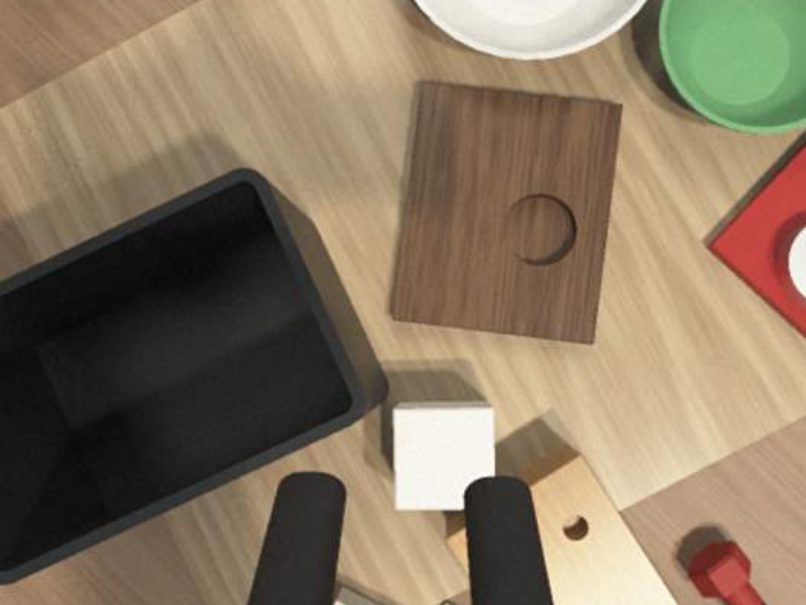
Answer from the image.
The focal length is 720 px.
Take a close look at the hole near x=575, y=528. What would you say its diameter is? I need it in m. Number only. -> 0.012
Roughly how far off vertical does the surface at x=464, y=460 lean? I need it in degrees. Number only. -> 90
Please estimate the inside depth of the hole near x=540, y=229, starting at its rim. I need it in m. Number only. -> 0.009
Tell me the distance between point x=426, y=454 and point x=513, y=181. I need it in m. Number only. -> 0.141
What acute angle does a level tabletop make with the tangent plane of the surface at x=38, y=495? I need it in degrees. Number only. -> 90
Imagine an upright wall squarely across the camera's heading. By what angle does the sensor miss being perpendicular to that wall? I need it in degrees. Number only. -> 6
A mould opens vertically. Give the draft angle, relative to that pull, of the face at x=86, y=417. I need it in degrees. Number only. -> 90
